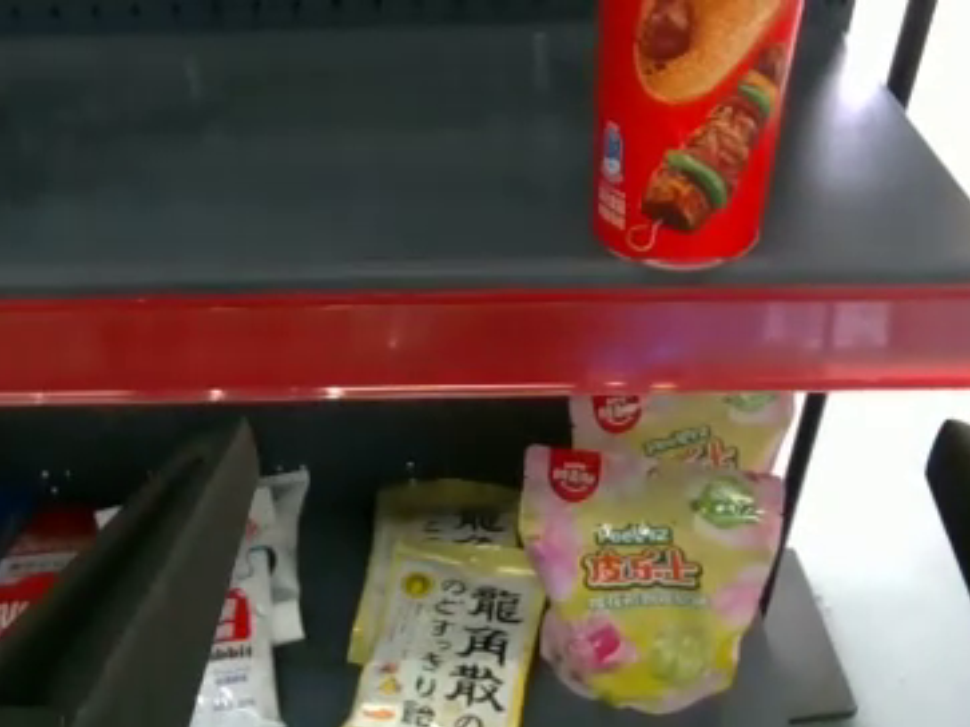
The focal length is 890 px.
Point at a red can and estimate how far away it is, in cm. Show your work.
Location: (693, 54)
Edges: (597, 134), (776, 134)
Size in the image = 776 − 597 = 179 px
Physical size ≈ 6.0 cm
Distance = focal length × physical size ÷ size in the image = 890 × 6.0 ÷ 179 = 29.8 cm
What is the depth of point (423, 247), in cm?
34.0
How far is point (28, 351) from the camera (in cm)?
32.9
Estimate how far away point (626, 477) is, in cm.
58.7
